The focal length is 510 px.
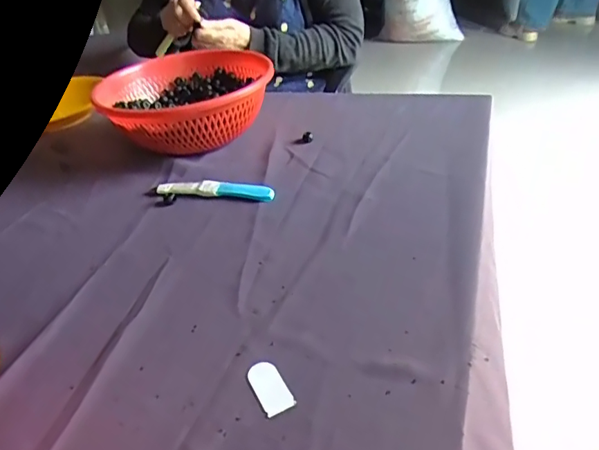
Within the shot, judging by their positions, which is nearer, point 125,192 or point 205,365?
point 205,365

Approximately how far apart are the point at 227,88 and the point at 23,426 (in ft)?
1.863

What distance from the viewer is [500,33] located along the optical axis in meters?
2.286

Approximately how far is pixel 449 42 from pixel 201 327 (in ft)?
7.462

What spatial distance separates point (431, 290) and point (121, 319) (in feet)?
0.928

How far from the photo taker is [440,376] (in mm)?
387

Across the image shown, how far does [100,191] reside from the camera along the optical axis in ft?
2.228

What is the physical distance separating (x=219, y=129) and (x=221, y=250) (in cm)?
22.6

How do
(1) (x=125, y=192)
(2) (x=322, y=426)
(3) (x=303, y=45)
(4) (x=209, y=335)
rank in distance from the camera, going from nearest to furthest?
(2) (x=322, y=426), (4) (x=209, y=335), (1) (x=125, y=192), (3) (x=303, y=45)

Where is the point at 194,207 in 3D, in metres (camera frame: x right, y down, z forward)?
(-0.126, -0.021, 0.612)

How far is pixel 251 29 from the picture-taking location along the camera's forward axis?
924 millimetres

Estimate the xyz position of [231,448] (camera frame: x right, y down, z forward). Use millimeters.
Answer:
(-47, 155, 356)

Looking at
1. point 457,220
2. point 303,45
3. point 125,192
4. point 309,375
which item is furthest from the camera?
point 303,45

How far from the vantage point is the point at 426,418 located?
36.2cm

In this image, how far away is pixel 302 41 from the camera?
3.142 ft

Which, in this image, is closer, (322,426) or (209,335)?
(322,426)

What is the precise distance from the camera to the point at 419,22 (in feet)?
7.607

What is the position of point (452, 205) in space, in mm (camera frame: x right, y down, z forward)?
(173, -21, 580)

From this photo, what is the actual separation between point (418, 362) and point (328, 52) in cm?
72.9

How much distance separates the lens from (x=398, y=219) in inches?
22.49

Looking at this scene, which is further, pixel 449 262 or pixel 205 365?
pixel 449 262

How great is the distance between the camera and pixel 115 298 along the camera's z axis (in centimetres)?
49.5

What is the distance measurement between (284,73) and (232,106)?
14.05 inches
